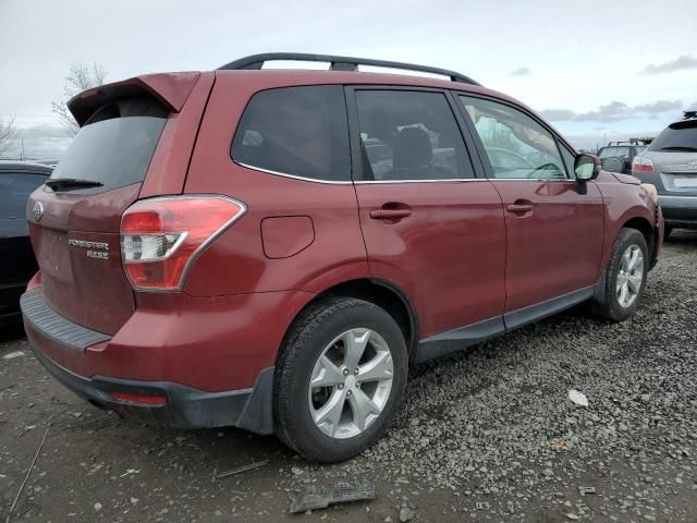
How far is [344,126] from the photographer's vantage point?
256cm

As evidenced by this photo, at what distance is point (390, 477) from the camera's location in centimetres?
241

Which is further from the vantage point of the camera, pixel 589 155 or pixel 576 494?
pixel 589 155

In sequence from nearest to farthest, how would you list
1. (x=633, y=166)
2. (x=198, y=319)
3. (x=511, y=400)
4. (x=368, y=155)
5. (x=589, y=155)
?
(x=198, y=319)
(x=368, y=155)
(x=511, y=400)
(x=589, y=155)
(x=633, y=166)

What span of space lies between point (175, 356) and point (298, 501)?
0.82 meters

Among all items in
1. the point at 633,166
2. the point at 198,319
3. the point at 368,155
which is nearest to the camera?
the point at 198,319

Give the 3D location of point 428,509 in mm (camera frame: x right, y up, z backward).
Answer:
(328, -1016, -2207)

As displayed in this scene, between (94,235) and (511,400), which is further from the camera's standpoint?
(511,400)

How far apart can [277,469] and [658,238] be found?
3803 millimetres

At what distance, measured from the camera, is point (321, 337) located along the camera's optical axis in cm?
229

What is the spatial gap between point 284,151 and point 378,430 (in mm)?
1387

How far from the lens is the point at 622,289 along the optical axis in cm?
425

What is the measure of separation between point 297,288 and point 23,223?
316 centimetres

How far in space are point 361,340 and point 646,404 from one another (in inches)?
67.5

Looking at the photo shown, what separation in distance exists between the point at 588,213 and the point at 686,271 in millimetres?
2892

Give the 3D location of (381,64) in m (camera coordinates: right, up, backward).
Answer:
(0.18, 1.07, -2.93)

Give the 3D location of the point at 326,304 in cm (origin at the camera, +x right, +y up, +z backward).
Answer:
(-10, -19, -238)

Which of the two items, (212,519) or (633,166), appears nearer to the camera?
(212,519)

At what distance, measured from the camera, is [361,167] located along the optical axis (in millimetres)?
2541

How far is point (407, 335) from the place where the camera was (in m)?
2.82

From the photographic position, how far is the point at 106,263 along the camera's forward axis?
2.14 meters

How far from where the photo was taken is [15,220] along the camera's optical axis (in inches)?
168

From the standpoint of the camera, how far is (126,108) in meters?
2.44
